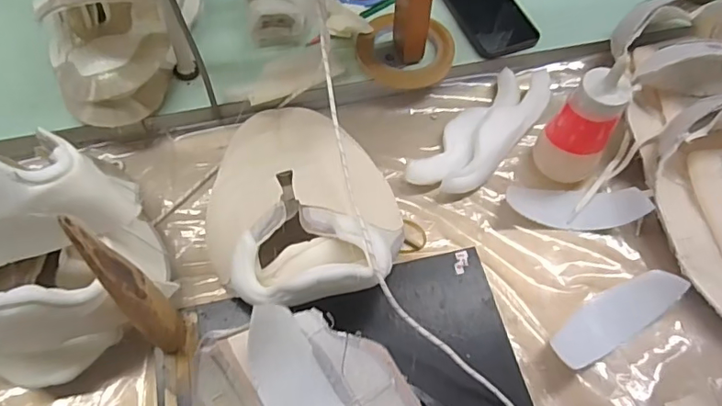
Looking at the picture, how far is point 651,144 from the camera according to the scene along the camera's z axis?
1.810ft

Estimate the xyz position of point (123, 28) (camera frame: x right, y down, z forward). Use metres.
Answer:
(-0.253, -0.186, 0.565)

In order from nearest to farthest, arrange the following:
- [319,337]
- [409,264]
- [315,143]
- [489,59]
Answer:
[319,337]
[409,264]
[315,143]
[489,59]

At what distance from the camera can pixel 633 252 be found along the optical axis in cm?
53.2

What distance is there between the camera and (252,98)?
1.897ft

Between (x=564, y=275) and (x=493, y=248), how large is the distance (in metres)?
0.072

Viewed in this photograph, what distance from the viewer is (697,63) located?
0.586m

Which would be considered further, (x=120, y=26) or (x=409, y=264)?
(x=120, y=26)

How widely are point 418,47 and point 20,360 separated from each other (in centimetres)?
48.7

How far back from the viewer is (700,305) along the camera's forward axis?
49.9 centimetres

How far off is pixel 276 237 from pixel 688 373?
392mm

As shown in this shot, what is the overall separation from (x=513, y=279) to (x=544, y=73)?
0.253 meters

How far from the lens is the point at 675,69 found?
587 mm

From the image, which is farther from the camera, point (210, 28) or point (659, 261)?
point (210, 28)

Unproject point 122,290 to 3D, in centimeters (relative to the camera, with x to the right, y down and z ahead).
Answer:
(-15.6, 5.7, 34.8)

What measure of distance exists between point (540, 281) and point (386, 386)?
268 millimetres

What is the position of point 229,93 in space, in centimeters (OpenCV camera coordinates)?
(-14.4, -12.0, 58.0)

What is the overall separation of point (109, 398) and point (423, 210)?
0.339 meters

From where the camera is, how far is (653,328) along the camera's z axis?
19.73 inches

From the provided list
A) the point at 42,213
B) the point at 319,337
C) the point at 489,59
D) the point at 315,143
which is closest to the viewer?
the point at 319,337

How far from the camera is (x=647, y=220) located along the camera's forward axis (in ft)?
1.777

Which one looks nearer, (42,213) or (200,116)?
(42,213)

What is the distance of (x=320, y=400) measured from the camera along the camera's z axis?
0.291m
